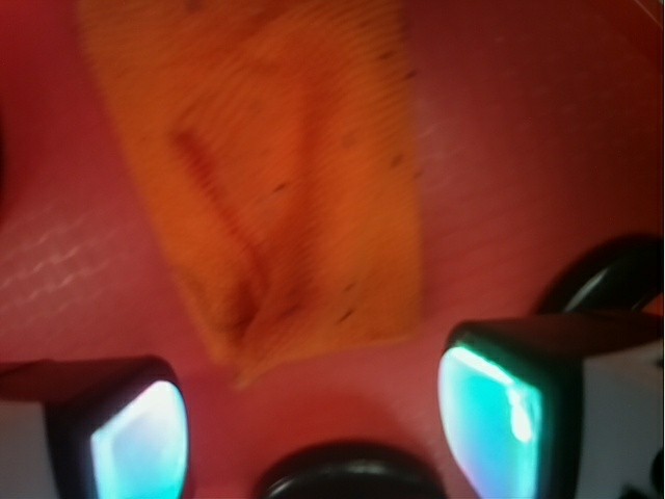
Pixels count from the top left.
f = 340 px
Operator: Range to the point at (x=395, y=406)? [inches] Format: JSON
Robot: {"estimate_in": 4.8}
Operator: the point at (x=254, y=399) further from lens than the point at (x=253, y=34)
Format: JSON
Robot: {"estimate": true}
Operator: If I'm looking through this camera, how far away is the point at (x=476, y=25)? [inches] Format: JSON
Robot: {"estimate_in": 3.5}
